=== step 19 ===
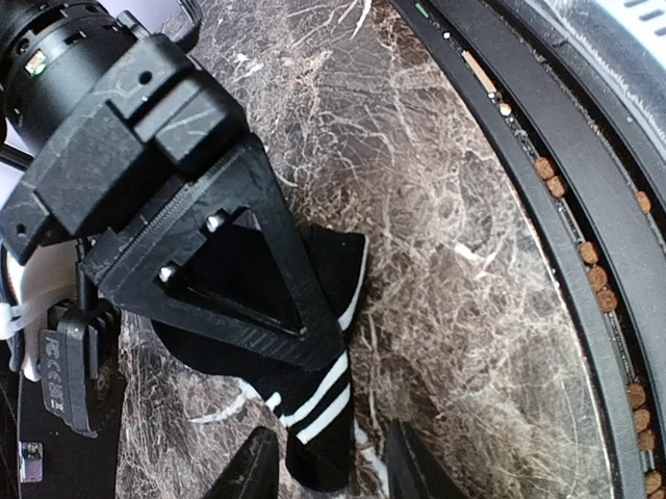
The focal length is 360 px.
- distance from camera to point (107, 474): 0.188 m
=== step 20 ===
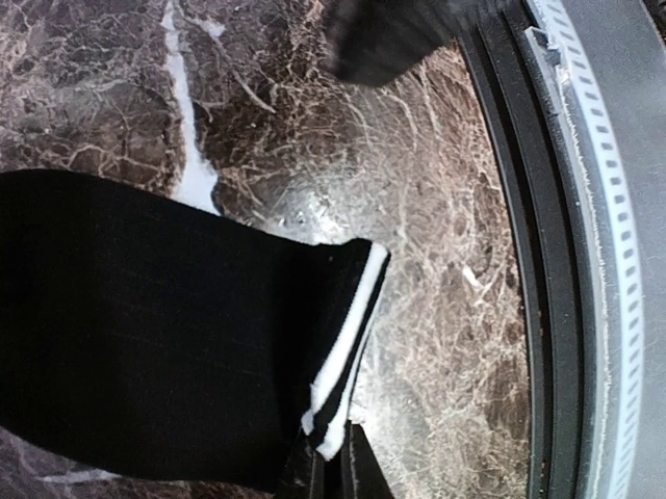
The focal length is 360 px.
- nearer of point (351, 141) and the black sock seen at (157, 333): The black sock seen at (157, 333)
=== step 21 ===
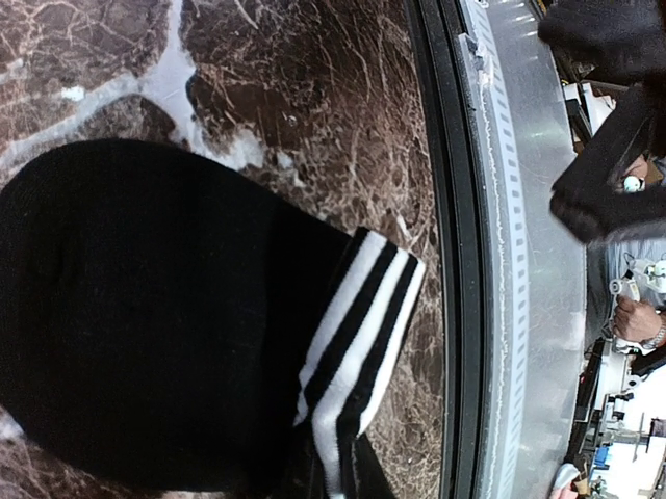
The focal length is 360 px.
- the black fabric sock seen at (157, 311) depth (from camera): 0.068 m
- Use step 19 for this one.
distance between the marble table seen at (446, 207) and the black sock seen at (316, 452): 0.103 m
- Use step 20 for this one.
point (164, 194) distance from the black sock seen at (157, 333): 0.037 m
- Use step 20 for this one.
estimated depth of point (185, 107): 0.093 m
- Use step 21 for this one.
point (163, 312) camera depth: 0.069 m
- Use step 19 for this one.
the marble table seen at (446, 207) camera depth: 0.127 m
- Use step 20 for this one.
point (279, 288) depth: 0.097 m
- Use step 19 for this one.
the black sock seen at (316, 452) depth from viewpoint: 0.117 m
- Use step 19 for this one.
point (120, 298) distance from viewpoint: 0.094 m
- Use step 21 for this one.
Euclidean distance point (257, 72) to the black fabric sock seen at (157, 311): 0.069 m
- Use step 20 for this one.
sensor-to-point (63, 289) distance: 0.076 m
